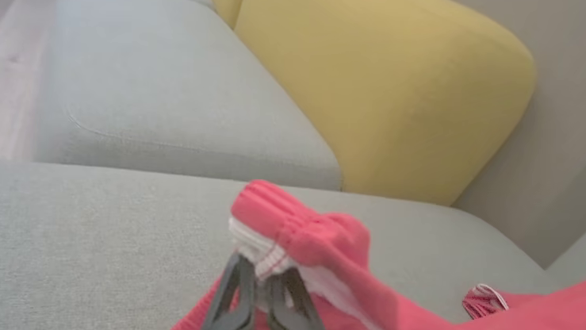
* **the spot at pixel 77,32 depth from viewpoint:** 0.84 metres
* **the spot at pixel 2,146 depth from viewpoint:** 0.95 metres
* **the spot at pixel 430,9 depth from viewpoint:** 0.84 metres
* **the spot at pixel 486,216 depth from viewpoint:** 0.93 metres
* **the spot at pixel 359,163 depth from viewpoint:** 0.87 metres
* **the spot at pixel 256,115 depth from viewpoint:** 0.79 metres
